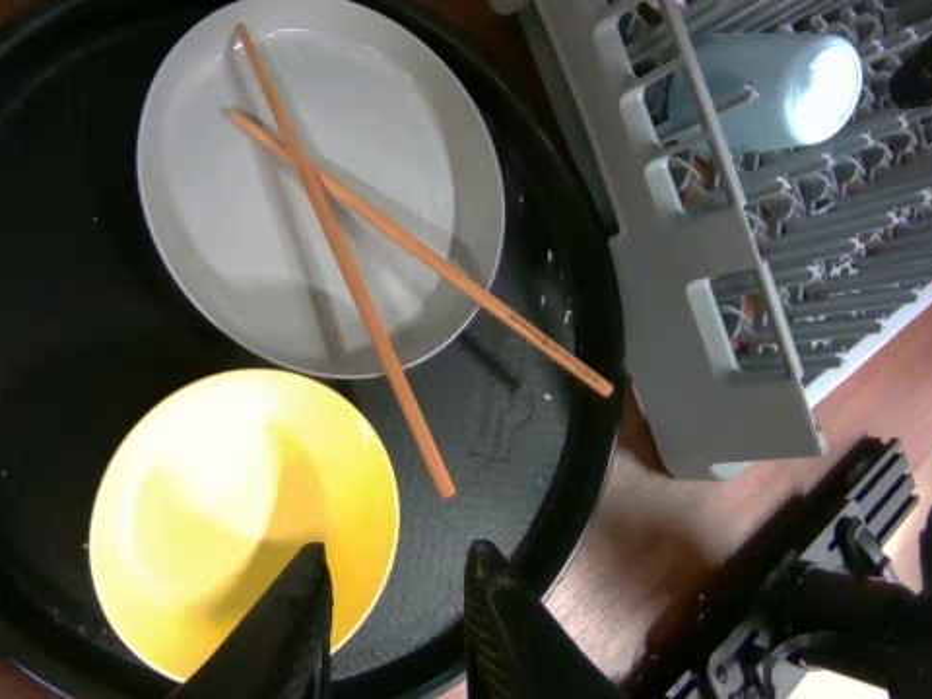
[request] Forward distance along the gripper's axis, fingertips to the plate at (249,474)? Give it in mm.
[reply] Approx. 161 millimetres
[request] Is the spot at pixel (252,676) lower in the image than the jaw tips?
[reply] Yes
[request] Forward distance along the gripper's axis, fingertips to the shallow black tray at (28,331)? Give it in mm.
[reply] Approx. 161 millimetres
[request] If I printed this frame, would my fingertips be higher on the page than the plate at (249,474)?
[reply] No
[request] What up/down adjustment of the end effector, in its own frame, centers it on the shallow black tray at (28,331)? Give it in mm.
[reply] Down: 32 millimetres
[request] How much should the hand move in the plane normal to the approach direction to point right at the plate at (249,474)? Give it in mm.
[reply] Left: 69 millimetres and down: 104 millimetres
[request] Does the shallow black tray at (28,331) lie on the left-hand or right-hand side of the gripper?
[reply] Left
